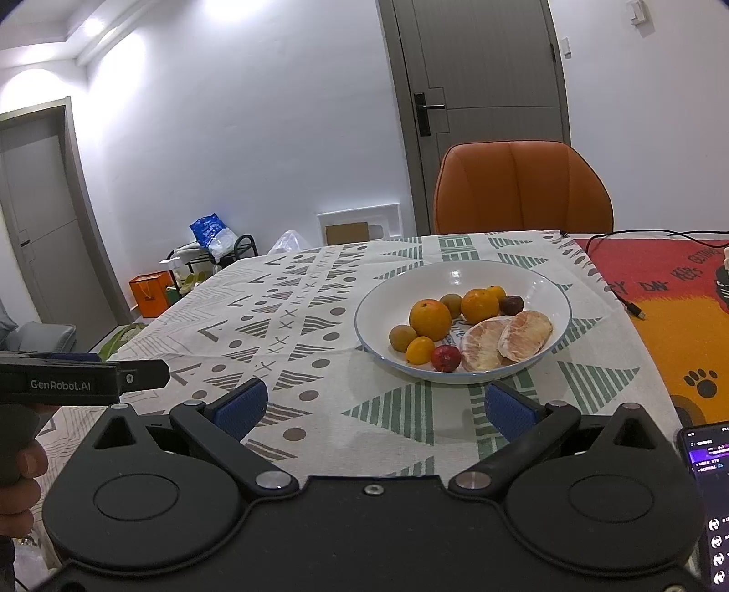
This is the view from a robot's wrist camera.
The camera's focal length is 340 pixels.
Could you figure out which of the dark plum @ (511, 304) and the orange chair @ (522, 187) is farther away? Answer: orange chair
Quick one: depth of pixel (150, 395) in m? Just the number. Answer: 0.316
Compute the norm of the vector from pixel (150, 395) to the red fruit @ (445, 358). (in m) Just the number. Answer: 0.323
Now determine: the red fruit @ (445, 358) or the white bowl @ (456, 276), which is farther from the camera? Answer: white bowl
i need the depth for pixel (515, 283)
(in m) Just the number. Answer: 0.355
How much greater is the camera distance to pixel (121, 241) than to pixel (496, 327) in m? Just the number. Answer: 1.934
